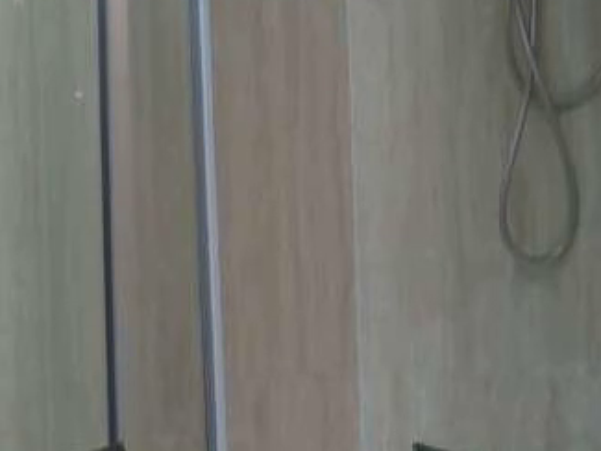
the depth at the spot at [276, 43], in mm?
1231 millimeters
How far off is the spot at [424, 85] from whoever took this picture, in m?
1.261 meters
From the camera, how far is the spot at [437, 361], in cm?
121.8 centimeters
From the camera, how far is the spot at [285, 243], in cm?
121.5 centimeters
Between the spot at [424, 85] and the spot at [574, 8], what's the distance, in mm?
286 millimeters
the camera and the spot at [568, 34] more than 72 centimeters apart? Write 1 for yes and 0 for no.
1
